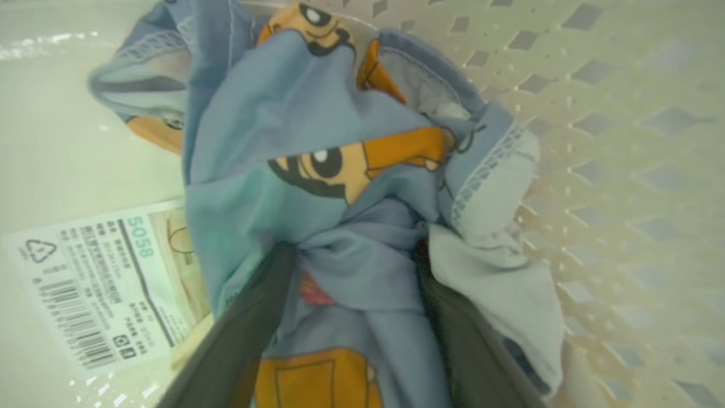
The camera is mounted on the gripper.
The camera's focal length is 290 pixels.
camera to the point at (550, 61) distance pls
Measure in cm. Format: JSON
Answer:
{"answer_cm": 11.9}
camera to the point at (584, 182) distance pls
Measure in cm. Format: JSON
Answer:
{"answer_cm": 14.4}
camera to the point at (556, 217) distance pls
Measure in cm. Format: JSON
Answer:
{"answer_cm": 15.2}
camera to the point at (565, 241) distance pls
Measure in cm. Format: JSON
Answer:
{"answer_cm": 15.5}
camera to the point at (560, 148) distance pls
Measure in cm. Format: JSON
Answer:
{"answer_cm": 13.9}
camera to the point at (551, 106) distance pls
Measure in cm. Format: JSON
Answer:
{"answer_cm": 13.1}
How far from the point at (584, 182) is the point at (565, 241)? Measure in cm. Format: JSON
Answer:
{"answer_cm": 3.3}
